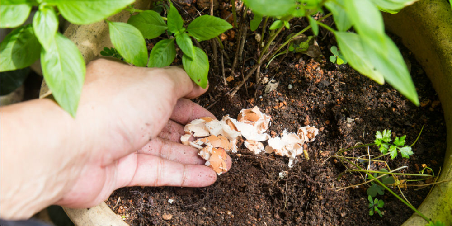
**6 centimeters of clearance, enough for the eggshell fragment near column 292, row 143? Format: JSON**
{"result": true}

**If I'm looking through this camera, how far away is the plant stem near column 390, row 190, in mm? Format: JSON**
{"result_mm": 198}

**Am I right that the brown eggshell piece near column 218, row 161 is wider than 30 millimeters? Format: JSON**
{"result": false}

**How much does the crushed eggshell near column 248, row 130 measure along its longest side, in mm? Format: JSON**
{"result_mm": 92}

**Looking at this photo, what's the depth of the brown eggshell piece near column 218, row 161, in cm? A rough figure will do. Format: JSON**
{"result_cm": 23}

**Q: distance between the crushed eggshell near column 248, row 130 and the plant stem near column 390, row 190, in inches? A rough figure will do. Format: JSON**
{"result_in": 4}

